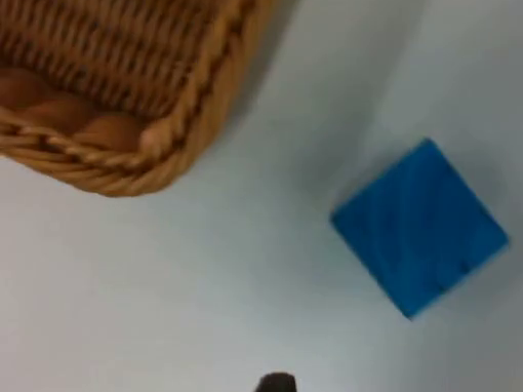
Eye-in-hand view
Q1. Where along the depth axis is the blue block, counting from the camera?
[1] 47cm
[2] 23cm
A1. 2

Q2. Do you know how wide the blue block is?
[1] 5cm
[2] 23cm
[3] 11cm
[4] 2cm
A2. 1

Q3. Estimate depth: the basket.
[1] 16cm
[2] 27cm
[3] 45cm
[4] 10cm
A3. 2

